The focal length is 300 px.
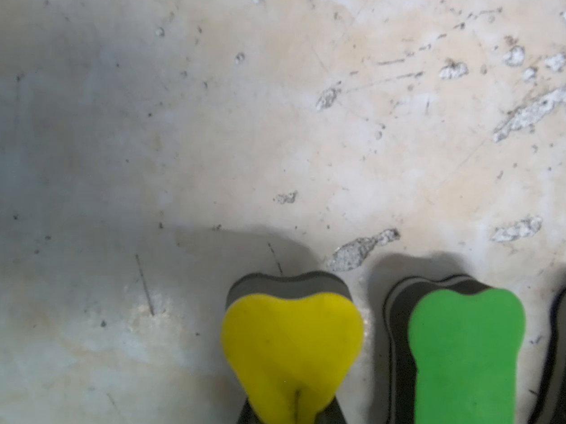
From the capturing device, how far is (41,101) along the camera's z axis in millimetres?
98

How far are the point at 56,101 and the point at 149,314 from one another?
7.0cm

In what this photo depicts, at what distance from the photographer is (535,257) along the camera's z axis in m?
0.112

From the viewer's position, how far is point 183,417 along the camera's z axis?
0.342 feet

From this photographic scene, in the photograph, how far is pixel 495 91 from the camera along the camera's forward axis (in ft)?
0.357

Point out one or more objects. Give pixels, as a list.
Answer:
- yellow eraser (291, 336)

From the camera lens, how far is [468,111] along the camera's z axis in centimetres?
10.8

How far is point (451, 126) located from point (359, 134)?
0.034 metres

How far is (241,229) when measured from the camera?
104 mm

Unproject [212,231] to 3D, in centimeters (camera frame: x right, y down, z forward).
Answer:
(-2.4, 0.6, 10.3)

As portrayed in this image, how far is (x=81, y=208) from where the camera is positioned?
10.0cm

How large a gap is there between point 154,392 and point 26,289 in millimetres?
52

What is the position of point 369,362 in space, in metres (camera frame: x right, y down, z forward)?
(0.032, 0.053, 0.109)

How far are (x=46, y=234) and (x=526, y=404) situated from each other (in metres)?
0.189

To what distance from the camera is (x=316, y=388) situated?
0.070m
